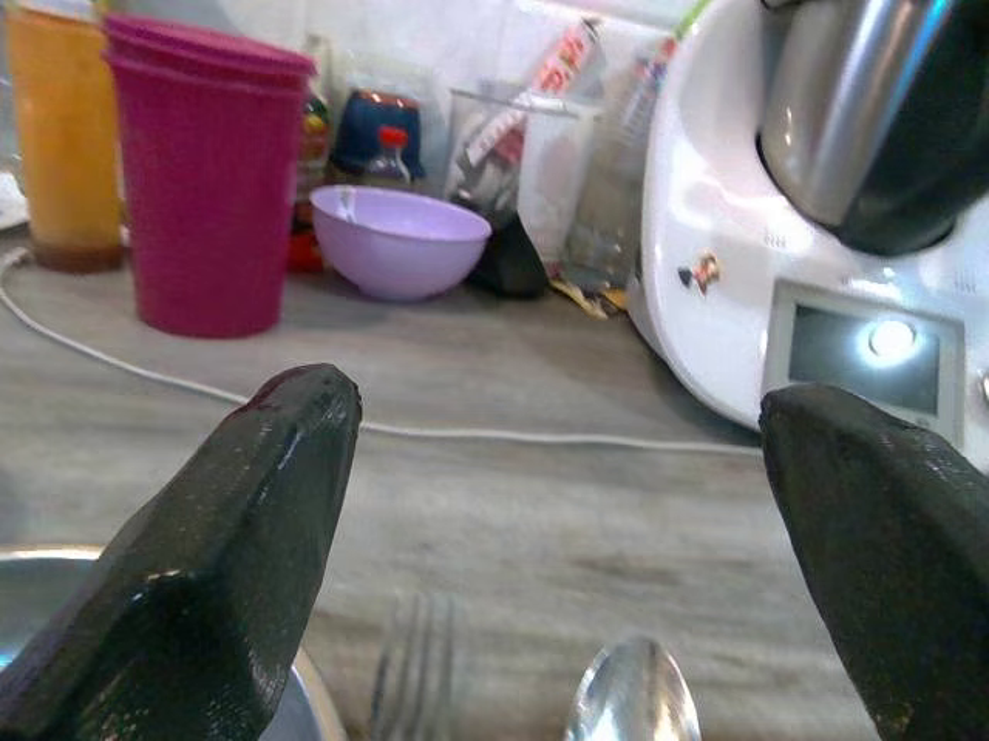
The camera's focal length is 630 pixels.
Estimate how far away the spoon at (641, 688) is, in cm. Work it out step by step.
Real size ~ 3.5 cm
Endpoints: (577, 688), (688, 688)
Size in the image = 688 - 577 = 111 px
Distance from the camera = focal length * real size / size in the image = 630 * 3.5 / 111 = 19.9 cm
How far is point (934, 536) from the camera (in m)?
0.063
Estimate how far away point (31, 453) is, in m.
0.258
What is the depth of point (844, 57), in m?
0.391
